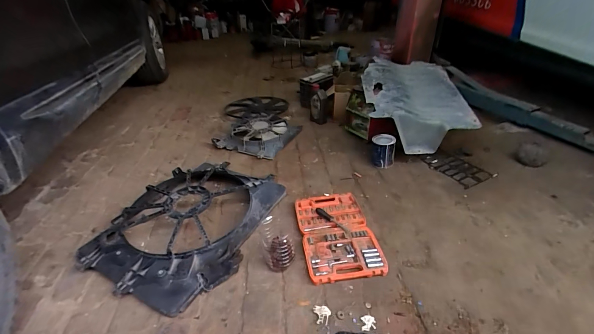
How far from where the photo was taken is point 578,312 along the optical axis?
77.2cm

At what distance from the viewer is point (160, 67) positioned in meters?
2.56

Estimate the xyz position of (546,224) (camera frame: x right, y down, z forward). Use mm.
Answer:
(885, 205, 1012)

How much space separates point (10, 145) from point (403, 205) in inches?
51.97

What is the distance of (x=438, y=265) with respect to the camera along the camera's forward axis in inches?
35.80

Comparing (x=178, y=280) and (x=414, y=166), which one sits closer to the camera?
(x=178, y=280)

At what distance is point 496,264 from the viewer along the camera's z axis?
889mm

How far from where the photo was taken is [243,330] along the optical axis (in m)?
0.77

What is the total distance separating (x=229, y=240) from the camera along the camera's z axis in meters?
0.96

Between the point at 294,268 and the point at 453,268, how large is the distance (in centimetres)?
49.8

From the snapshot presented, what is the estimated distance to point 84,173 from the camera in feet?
4.81

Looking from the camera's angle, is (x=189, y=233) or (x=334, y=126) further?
(x=334, y=126)

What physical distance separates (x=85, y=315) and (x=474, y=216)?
1.31 m

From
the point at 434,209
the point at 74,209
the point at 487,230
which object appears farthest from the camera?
the point at 74,209

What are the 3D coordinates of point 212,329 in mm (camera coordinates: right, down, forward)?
(-233, 449, 791)

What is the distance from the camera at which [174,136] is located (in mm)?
1813

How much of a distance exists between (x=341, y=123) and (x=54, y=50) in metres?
1.43

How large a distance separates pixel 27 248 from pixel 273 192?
0.92 meters

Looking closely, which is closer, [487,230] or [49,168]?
[487,230]

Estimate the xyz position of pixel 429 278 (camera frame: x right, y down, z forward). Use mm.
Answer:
(408, 345, 881)

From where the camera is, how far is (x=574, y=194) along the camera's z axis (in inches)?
43.59

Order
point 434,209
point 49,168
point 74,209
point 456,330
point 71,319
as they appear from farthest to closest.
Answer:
point 49,168 → point 74,209 → point 434,209 → point 71,319 → point 456,330

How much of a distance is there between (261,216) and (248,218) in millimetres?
80
